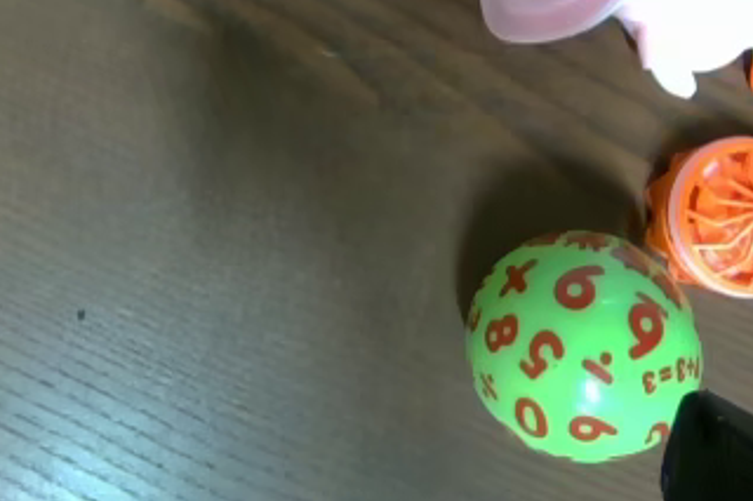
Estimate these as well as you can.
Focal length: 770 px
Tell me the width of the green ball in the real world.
The green ball: about 6.1 centimetres.

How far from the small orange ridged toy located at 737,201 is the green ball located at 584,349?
Approximately 8.9 centimetres.

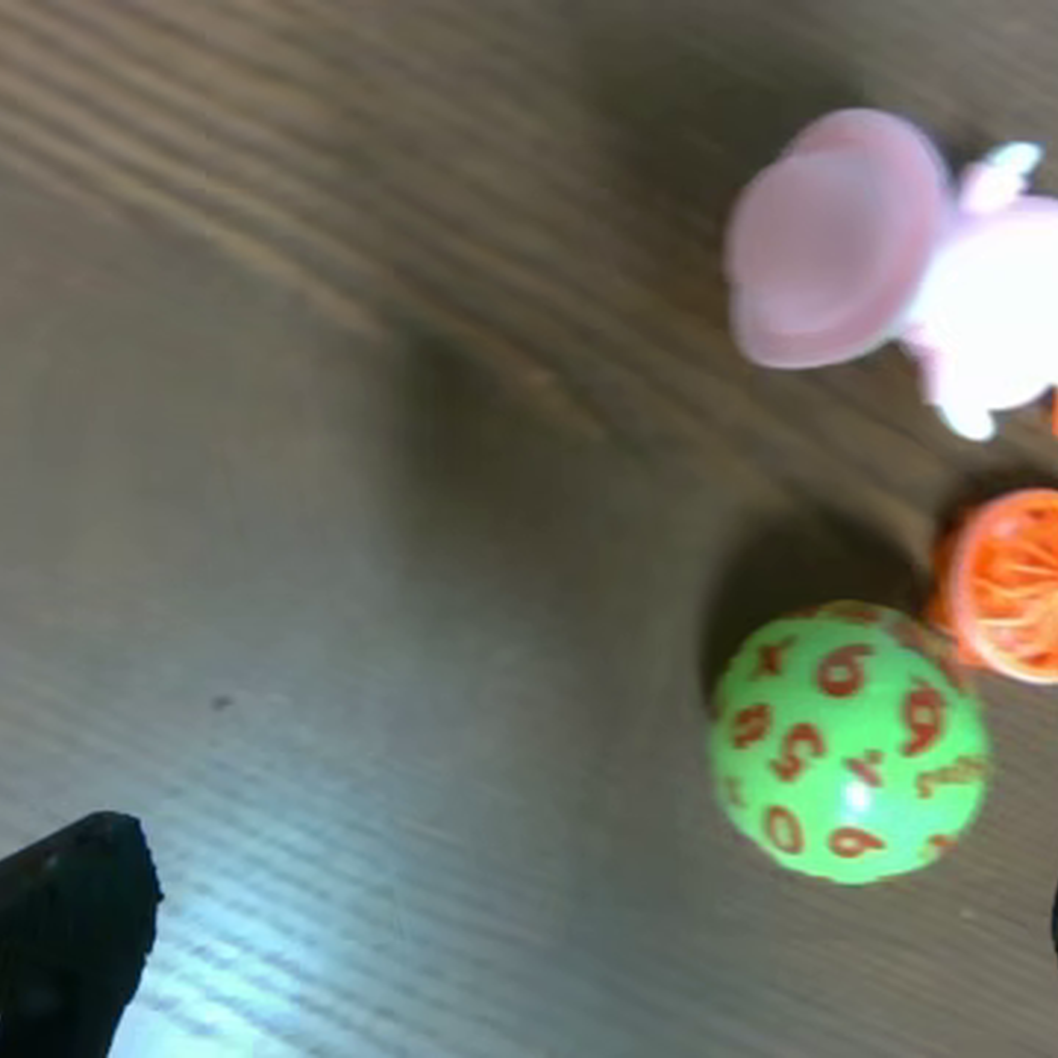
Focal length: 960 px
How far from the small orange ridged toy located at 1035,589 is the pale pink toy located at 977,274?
Approximately 8.4 centimetres.

